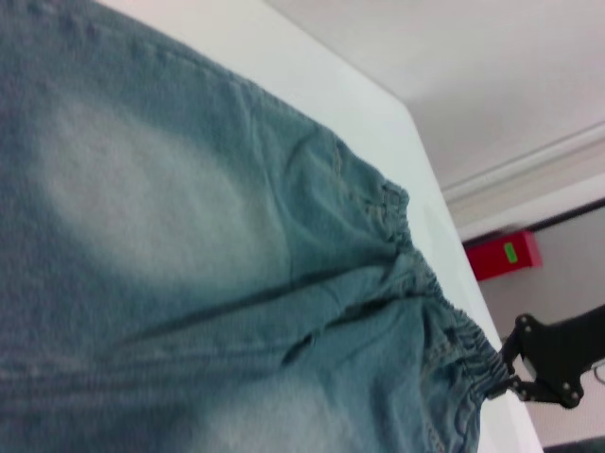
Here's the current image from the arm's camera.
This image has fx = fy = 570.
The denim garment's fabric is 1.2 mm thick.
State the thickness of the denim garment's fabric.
1.2 mm
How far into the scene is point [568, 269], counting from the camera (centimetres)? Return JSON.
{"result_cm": 226.7}
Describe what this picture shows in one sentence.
A blue denim garment lies on a white surface with a dark gripper at its edge, and a red object with a green patch is in the background.
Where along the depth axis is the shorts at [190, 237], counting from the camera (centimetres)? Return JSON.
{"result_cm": 30.5}
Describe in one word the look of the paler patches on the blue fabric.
Faded
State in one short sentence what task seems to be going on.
A gripper seems to be handling a denim garment on a white surface, perhaps to fold or straighten it.
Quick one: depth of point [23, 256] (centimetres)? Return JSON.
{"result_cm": 21.8}
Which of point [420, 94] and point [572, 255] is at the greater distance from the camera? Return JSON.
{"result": "point [572, 255]"}
